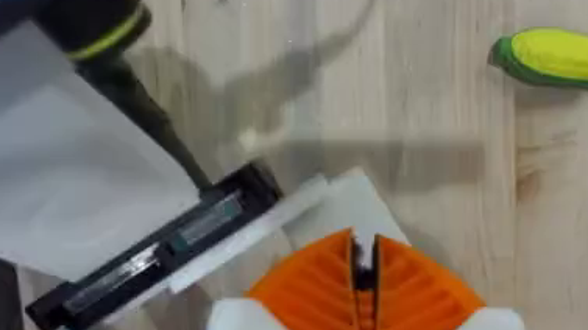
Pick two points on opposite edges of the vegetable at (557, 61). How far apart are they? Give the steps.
True span ≈ 3.7 cm
Opposite edges: (555, 85), (561, 28)
Apparent span = sqrt((561 - 555)^2 + (85 - 28)^2) = 57 px
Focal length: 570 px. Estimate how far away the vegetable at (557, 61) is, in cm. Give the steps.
Distance = focal length * true span / apparent span = 570 * 3.7 / 57 = 37.0 cm
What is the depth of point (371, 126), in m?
0.404
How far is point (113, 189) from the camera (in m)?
0.178
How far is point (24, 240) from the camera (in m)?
0.170
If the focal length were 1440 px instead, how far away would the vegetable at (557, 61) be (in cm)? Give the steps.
Distance = focal length * true span / apparent span = 1440 * 3.7 / 57 = 93.5 cm
